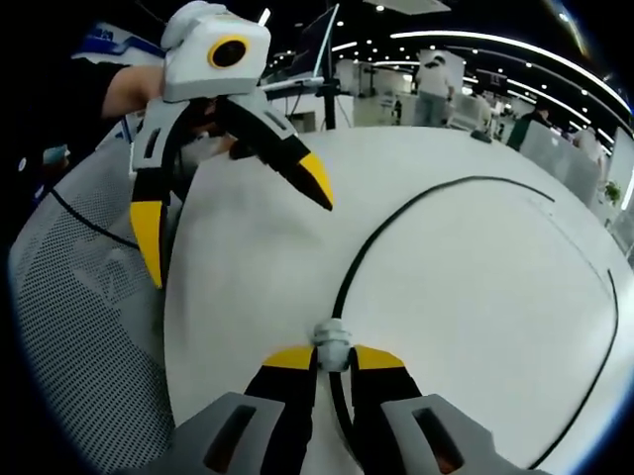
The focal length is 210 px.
**Question:** Which is nearer to us in this shot, the spot at pixel 406,135 or the spot at pixel 412,254?
[a] the spot at pixel 406,135
[b] the spot at pixel 412,254
**Answer:** b

**Question:** From the camera's point of view, is the spot at pixel 307,252 more than 0.1 meters away?
[a] Yes
[b] No
**Answer:** a

**Question:** Compute the norm of the vector from the spot at pixel 406,135 to the spot at pixel 412,254.
[a] 0.469 meters
[b] 0.273 meters
[c] 0.093 meters
[d] 0.159 meters
**Answer:** a

**Question:** With the spot at pixel 298,332 as zero, what's the depth of the spot at pixel 267,288?
[a] 0.013 meters
[b] 0.027 meters
**Answer:** b

